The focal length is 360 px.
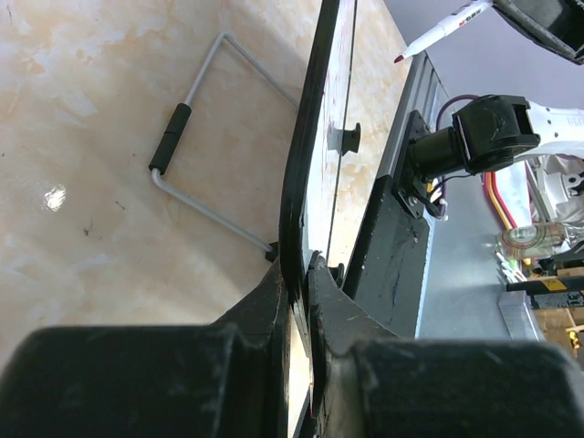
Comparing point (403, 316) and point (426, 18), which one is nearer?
point (403, 316)

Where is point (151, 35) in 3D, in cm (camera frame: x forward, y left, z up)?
(23.9, 9.9, 12.5)

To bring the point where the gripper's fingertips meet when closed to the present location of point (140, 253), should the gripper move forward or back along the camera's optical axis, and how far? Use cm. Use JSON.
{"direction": "forward", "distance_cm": 5.3}

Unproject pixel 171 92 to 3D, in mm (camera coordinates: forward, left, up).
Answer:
(241, 85, 86)

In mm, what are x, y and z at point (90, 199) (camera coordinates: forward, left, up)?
(189, 110, 11)

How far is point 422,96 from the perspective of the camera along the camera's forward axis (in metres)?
0.635

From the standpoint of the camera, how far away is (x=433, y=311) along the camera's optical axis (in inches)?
18.55

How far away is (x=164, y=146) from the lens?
0.222 metres

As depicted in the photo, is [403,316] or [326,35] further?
[403,316]

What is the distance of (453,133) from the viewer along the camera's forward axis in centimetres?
46.6

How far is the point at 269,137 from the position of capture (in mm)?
306

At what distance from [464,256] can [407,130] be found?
0.817ft

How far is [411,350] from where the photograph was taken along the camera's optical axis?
3.2 centimetres

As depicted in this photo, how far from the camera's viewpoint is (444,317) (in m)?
0.496

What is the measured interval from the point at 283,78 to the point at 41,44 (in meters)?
0.200

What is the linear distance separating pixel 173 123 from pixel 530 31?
247mm

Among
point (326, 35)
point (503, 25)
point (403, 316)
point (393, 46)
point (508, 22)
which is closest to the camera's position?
point (326, 35)

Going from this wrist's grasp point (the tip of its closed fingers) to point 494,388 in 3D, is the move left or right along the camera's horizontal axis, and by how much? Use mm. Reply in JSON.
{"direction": "right", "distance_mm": 16}

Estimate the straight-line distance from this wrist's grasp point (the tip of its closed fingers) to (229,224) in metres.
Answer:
0.115

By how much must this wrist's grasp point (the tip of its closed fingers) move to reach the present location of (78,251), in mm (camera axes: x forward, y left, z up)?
(30, 112, 3)

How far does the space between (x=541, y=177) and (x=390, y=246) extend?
0.983m

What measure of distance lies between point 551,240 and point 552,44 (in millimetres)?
609

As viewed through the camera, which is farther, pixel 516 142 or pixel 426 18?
pixel 426 18

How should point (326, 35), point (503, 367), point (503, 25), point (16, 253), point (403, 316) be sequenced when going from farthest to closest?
point (503, 25) > point (403, 316) > point (16, 253) > point (326, 35) > point (503, 367)

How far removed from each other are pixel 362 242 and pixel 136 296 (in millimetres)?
248

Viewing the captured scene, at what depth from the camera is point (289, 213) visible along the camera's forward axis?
3.85 inches

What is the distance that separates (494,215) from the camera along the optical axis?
32.86 inches
